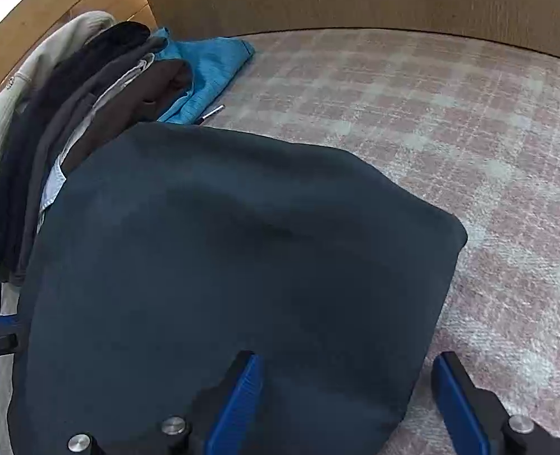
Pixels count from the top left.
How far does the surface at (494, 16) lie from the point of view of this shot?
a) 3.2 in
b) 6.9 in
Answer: b
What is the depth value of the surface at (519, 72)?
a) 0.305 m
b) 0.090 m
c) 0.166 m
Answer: c
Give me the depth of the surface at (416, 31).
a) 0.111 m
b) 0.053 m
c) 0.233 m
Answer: c
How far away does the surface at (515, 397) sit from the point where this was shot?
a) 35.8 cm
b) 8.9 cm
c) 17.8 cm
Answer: b
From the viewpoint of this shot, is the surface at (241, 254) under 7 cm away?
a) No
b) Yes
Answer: a
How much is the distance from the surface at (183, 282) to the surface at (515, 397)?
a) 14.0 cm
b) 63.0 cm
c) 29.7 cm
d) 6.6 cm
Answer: a
